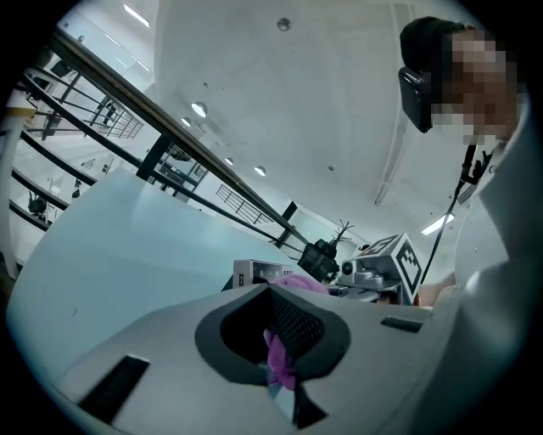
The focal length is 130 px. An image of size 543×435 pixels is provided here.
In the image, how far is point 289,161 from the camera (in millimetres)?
4110

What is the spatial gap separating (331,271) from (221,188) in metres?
6.574

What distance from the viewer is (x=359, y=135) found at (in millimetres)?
2124

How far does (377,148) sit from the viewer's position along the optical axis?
207.5 centimetres

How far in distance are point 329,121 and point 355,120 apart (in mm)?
548

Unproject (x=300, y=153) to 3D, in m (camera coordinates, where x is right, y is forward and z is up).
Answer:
(0.896, 3.527, 1.926)

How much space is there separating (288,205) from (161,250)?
5.693m

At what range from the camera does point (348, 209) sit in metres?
4.132

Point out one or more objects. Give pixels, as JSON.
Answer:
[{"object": "cloth", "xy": [298, 283]}]

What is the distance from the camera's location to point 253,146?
4.321m

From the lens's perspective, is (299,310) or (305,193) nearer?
(299,310)

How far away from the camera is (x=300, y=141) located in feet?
10.353

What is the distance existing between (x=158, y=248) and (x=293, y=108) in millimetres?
3425

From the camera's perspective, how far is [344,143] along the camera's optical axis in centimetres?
250.4

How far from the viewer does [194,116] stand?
370.3 cm

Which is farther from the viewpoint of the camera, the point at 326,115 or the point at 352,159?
the point at 352,159

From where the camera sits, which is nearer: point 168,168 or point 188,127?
point 188,127

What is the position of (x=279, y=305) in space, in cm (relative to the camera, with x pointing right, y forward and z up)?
(0.6, 8.2, -6.3)
